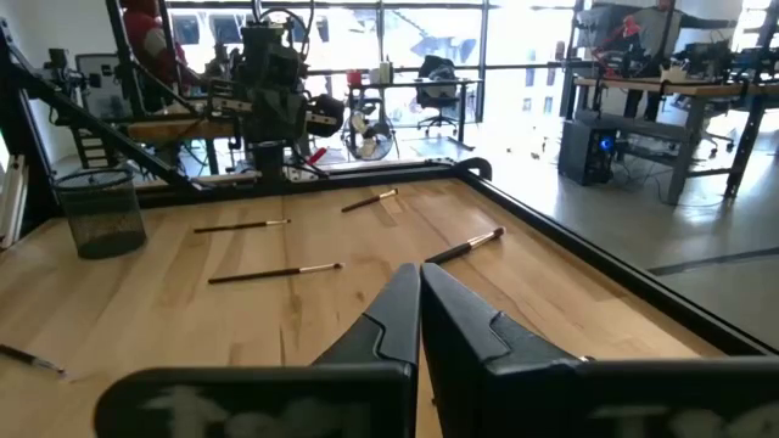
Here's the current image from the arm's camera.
### What would a ruler say the dark round cup is, lengthwise in centimeters? Roughly is fine. Format: JSON
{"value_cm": 12}

### Report the depth value at the dark round cup. (Unit: centimeters) Roughly is fine. Format: JSON
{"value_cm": 49}

